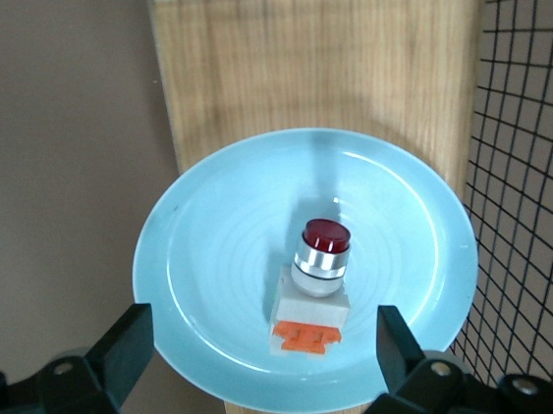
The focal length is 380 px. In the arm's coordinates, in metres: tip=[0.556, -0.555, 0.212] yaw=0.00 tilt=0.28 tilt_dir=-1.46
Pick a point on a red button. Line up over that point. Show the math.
Red button: pixel (323, 234)
Going straight down, the gripper lands at: (267, 255)
Gap right in the image ≈ 0.030 m
Gap up in the image ≈ 0.024 m
Image right, in the arm's axes = (cos(yaw), sin(yaw)) = (cos(0.00), sin(0.00)) = (1.000, 0.000)
Image up, in the arm's axes = (-sin(yaw), cos(yaw)) = (0.000, 1.000)
Move = gap right × image right + gap up × image up = 0.030 × (1.000, 0.000) + 0.024 × (0.000, 1.000) = (0.030, 0.024) m
New position = tip + move = (0.556, -0.555) + (0.030, 0.024) = (0.586, -0.531) m
Distance to move = √(0.030² + 0.024²) = 0.038 m
Already lined up (within 0.02 m)? 0.038 ≥ 0.02, so no
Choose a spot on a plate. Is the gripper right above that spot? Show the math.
Plate: pixel (219, 236)
Going straight down, the gripper lands at: (267, 255)
Gap right in the image ≈ -0.026 m
Gap up in the image ≈ 0.013 m
Image right, in the arm's axes = (cos(yaw), sin(yaw)) = (cos(0.00), sin(0.00)) = (1.000, 0.000)
Image up, in the arm's axes = (-sin(yaw), cos(yaw)) = (0.000, 1.000)
Move = gap right × image right + gap up × image up = -0.026 × (1.000, 0.000) + 0.013 × (0.000, 1.000) = (-0.026, 0.013) m
New position = tip + move = (0.556, -0.555) + (-0.026, 0.013) = (0.530, -0.542) m
Distance to move = √((-0.026)² + 0.013²) = 0.029 m
Lined up (within 0.02 m)? 0.029 ≥ 0.02, so no
